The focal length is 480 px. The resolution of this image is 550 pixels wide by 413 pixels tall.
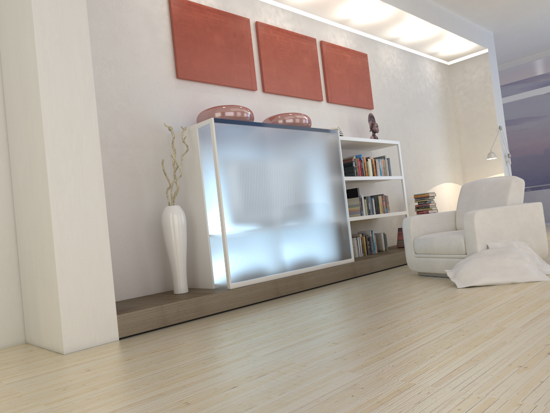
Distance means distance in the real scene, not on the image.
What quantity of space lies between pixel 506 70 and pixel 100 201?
1026 cm

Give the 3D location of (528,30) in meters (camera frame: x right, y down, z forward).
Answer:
(4.51, -3.13, 8.48)

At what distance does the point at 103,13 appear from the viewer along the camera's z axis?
13.3 feet

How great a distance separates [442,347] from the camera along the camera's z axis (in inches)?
84.5

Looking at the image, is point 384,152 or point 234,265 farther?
point 384,152

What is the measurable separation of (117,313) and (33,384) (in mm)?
931

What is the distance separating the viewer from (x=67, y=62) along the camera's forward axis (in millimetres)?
3067

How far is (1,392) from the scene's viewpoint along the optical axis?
222cm

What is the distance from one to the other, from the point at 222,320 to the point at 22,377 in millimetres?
1338

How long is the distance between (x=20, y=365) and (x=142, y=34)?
2.93 m

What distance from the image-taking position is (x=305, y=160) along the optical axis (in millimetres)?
4614

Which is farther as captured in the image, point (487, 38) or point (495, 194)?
point (487, 38)

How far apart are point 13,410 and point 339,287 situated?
2.93m

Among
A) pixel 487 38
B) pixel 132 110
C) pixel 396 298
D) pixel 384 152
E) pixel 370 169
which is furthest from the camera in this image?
pixel 487 38

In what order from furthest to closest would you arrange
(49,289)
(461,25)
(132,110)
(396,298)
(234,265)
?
(461,25)
(132,110)
(234,265)
(396,298)
(49,289)

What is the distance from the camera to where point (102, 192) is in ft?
10.3

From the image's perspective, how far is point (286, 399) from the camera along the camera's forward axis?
1721 millimetres

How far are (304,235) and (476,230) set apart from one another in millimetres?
1492

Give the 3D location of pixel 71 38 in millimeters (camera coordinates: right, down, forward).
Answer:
(-1323, -1089, 3101)

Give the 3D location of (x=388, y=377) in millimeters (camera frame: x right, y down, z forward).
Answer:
(435, 658, 1833)

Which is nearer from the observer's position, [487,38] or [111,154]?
[111,154]

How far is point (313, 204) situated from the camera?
15.2 ft

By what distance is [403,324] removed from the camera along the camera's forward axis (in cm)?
267
